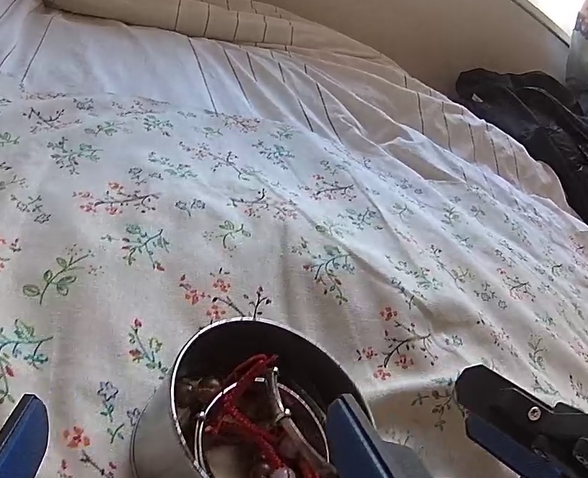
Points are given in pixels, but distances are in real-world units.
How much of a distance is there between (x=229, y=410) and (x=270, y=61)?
0.667m

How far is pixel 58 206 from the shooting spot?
0.850 ft

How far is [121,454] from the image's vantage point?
159 mm

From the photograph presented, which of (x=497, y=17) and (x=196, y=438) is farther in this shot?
(x=497, y=17)

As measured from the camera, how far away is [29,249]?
0.723 feet

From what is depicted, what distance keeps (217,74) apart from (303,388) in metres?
0.529

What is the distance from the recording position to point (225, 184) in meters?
0.373

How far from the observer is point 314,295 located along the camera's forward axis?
293mm

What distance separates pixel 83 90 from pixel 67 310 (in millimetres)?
355

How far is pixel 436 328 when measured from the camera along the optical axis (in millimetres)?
305

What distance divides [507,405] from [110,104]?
1.463 feet

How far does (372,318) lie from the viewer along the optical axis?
11.63 inches

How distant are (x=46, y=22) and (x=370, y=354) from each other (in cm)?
68.6

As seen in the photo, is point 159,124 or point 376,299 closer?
point 376,299

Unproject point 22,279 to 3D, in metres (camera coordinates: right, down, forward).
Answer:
(-0.142, 0.019, 0.203)

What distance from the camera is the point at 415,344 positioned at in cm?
28.1

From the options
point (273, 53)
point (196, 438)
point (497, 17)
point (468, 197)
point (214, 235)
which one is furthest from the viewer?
point (497, 17)

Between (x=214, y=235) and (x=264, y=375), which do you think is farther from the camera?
(x=214, y=235)

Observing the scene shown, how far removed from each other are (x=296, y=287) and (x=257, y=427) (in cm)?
12.1

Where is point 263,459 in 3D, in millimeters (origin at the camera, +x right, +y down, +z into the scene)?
(-10, 96, 179)

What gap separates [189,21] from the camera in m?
0.732

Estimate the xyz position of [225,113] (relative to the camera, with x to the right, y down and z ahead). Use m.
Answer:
(-0.079, -0.156, 0.530)

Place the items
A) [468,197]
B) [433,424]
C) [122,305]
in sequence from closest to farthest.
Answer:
[122,305], [433,424], [468,197]
